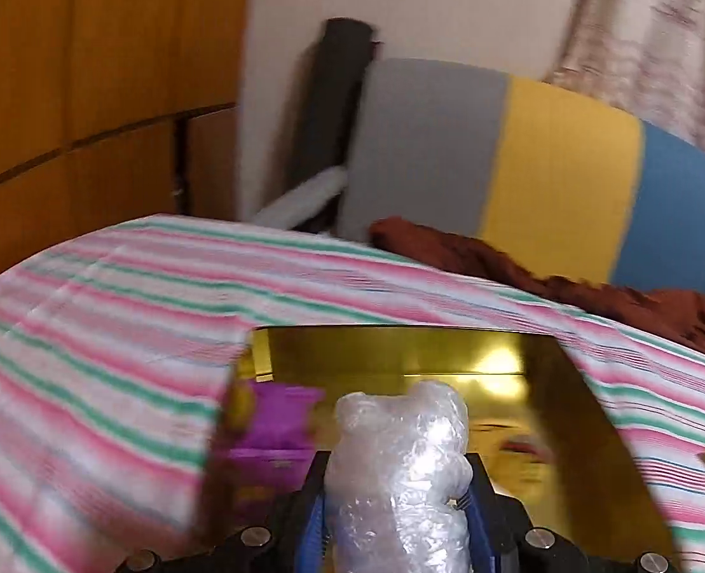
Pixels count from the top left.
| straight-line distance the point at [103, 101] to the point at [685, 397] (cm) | 115.6 |
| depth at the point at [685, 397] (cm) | 33.3 |
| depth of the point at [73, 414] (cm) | 26.8 |
